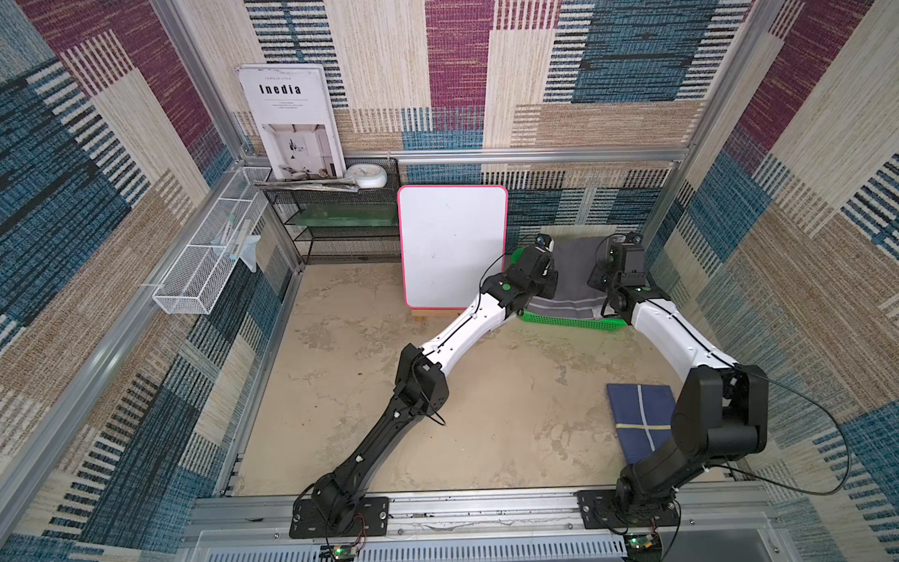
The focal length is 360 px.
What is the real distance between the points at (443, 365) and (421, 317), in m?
0.442
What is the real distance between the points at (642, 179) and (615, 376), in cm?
58.0
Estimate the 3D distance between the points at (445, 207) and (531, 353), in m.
0.470
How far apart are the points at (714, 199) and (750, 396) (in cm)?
63.0
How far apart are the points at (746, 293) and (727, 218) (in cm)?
18.5
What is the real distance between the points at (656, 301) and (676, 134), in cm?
59.0
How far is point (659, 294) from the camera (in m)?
0.646
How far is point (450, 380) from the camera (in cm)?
94.1
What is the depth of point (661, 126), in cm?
92.2
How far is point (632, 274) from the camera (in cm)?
69.2
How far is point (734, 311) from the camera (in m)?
0.845
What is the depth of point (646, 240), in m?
1.190
